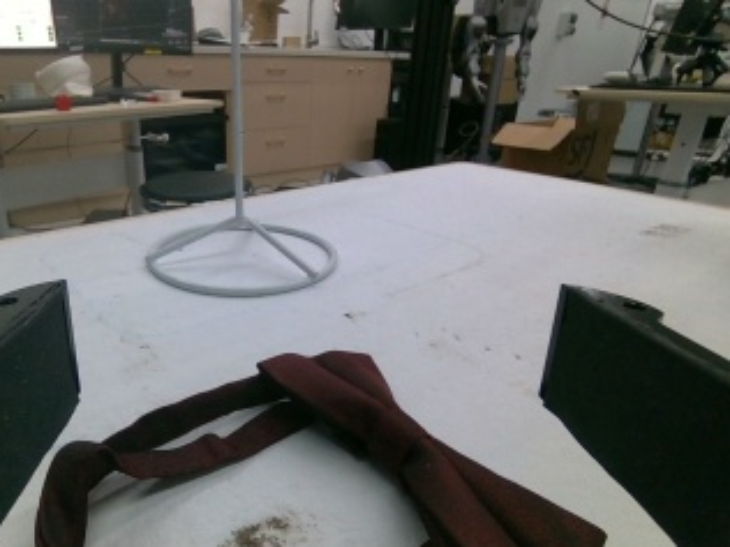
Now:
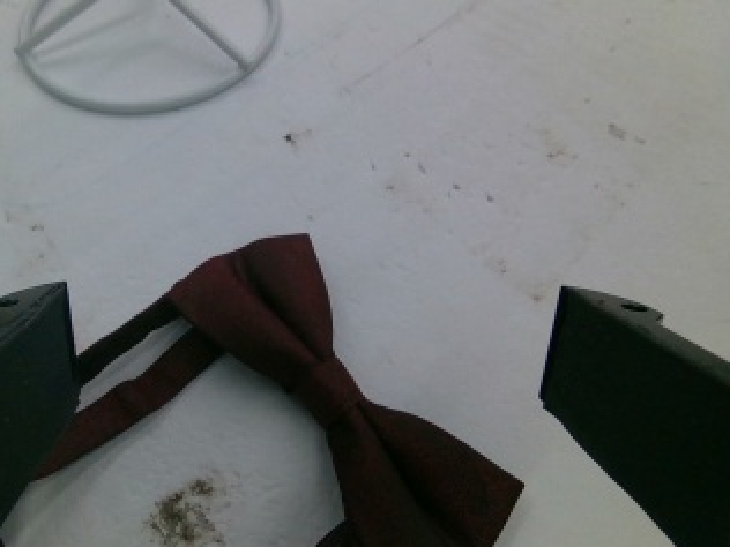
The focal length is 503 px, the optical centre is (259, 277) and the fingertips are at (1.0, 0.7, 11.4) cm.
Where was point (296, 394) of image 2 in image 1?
[368, 455]
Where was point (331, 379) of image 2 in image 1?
[399, 420]
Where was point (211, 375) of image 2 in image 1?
[288, 442]
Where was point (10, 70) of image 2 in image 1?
[138, 270]
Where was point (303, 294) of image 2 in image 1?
[370, 378]
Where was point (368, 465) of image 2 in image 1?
[444, 478]
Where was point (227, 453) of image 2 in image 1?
[303, 500]
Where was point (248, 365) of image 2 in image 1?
[322, 433]
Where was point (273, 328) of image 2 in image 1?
[348, 389]
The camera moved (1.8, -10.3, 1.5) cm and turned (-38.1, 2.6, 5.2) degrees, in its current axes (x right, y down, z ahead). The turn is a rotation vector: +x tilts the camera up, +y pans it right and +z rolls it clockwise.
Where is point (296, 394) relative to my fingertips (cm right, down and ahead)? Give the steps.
In image 1: (368, 455)
Lens distortion: small
With the camera's turn undone = (368, 455) rotated by (38.1, -2.6, -5.2) degrees = (343, 98)
Disparity in y = 98 - 394 = -296 px
Pixels from centre = 98 - 277 = -179 px
Depth = (focal length * move down - pixels from centre * move ahead) / disparity = (503 * (-10.3) - (-179) * 1.5) / (-296) = (-5180.9 - (-268.5)) / (-296) = -4912.4 / (-296) = 16.6 cm
Right of the camera = (x - centre x) * depth / focal length = (296 - 259) * 16.6 / 503 = 1.2 cm
Down from the camera = (y - centre y) * depth / focal length = (394 - 277) * 16.6 / 503 = 3.9 cm
From the fingertips = (right, down, depth) - fingertips = (1.2, 3.9, 16.6) - (1.0, 0.7, 11.4) = (0.2, 3.2, 5.2) cm
Is that point where the fingertips would close? no
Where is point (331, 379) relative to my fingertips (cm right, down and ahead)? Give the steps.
In image 1: (399, 420)
Lens distortion: small
With the camera's turn undone = (399, 420) rotated by (38.1, -2.6, -5.2) degrees = (377, 59)
Disparity in y = 59 - 379 = -320 px
Pixels from centre = 59 - 277 = -218 px
Depth = (focal length * move down - pixels from centre * move ahead) / disparity = (503 * (-10.3) - (-218) * 1.5) / (-320) = (-5180.9 - (-327)) / (-320) = -4853.9 / (-320) = 15.2 cm
Right of the camera = (x - centre x) * depth / focal length = (331 - 259) * 15.2 / 503 = 2.2 cm
Down from the camera = (y - centre y) * depth / focal length = (379 - 277) * 15.2 / 503 = 3.1 cm
From the fingertips = (right, down, depth) - fingertips = (2.2, 3.1, 15.2) - (1.0, 0.7, 11.4) = (1.2, 2.4, 3.8) cm
Is that point where the fingertips would close? no
